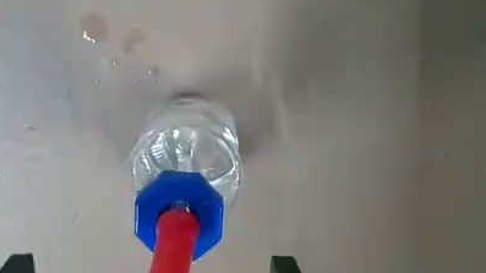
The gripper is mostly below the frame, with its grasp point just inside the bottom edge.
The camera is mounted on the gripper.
Query: State the distance between the gripper fingertips and the dropper bottle at (183, 185). Use centimeters.
Result: 3.6 cm
